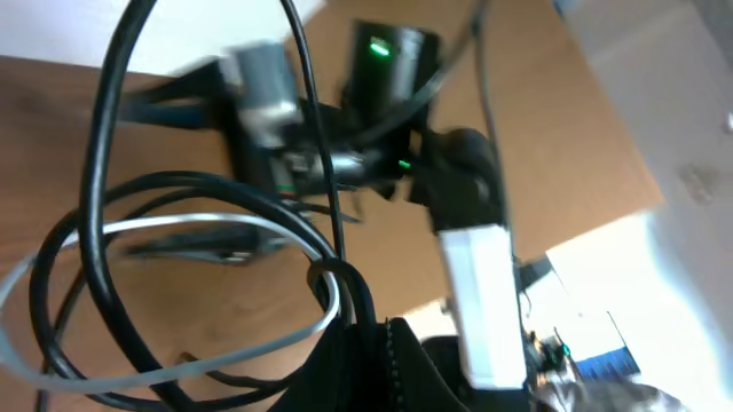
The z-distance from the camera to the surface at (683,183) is 289.0 cm.
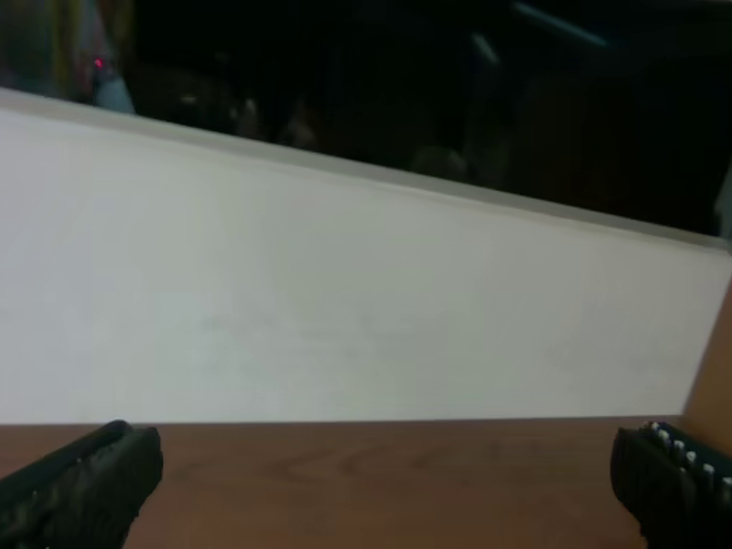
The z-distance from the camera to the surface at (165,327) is 62.8 cm.
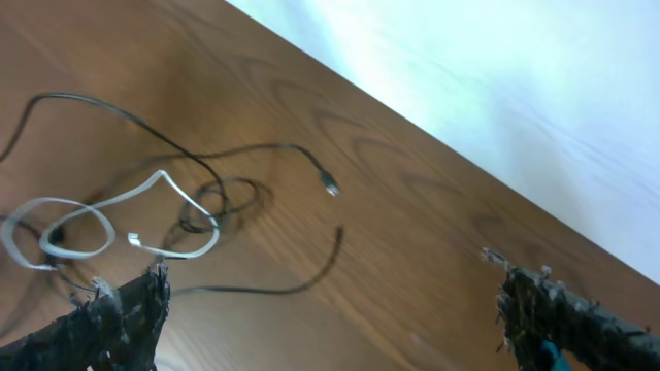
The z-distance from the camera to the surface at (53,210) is 52.7 cm.
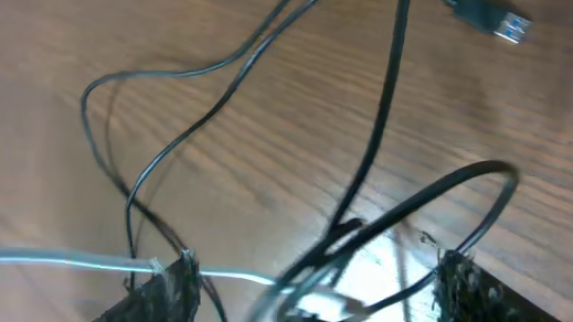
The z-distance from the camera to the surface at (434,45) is 21.5 cm.
